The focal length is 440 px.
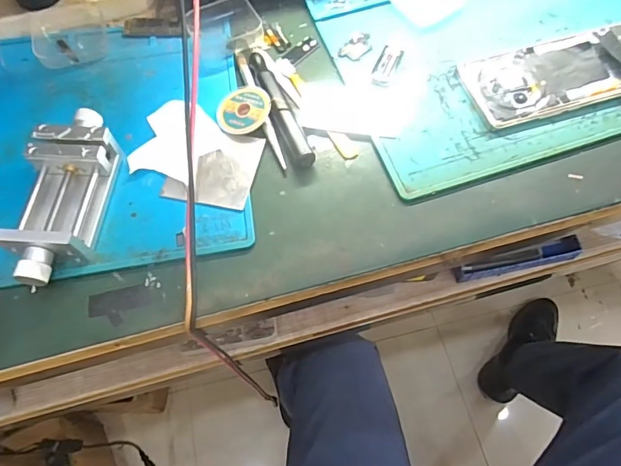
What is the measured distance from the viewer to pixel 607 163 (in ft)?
1.132

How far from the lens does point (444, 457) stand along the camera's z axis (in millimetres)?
967

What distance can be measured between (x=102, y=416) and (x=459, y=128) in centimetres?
101.5

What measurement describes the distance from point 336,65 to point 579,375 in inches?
20.23

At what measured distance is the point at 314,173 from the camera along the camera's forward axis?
353mm

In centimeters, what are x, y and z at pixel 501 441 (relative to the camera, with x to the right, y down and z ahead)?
(40.7, 44.5, 93.5)

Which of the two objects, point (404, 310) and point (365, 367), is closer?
point (404, 310)

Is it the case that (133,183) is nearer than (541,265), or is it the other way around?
(133,183)

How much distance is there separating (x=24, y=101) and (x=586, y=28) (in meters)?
0.502

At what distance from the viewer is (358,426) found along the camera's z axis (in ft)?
1.630

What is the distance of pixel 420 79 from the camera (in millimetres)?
387

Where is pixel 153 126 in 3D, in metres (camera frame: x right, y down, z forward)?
(-0.130, -0.089, 0.372)

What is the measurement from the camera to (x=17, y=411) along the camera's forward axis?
42.2 centimetres

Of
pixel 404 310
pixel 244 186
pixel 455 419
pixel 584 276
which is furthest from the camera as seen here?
pixel 584 276

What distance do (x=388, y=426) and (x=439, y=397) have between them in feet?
1.835

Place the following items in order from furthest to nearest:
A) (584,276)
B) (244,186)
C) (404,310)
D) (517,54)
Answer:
(584,276) > (404,310) > (517,54) > (244,186)

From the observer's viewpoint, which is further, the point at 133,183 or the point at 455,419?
the point at 455,419

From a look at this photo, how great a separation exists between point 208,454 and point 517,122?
3.015 feet

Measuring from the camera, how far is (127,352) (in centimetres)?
31.5

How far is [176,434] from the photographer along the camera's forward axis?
3.160 feet

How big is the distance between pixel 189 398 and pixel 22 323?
2.503 feet

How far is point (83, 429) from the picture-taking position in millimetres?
892

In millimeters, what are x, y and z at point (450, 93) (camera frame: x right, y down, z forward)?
(120, -119, 379)
